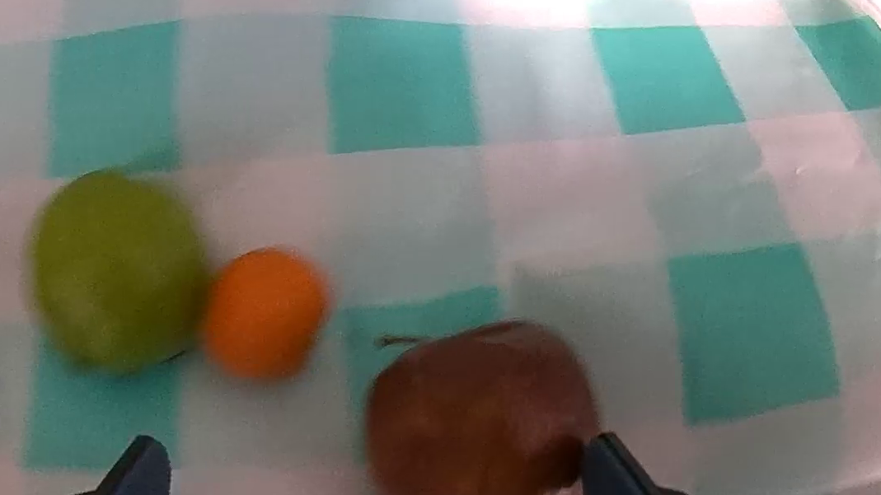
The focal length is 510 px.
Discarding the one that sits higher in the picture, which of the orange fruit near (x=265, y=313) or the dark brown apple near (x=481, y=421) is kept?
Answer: the dark brown apple
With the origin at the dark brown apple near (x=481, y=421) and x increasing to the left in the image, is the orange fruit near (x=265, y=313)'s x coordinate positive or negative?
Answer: positive
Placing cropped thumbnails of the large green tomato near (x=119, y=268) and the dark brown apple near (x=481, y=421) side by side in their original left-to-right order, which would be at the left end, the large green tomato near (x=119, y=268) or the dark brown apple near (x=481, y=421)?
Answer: the large green tomato
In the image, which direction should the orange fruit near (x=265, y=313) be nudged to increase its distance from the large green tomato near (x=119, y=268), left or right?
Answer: right
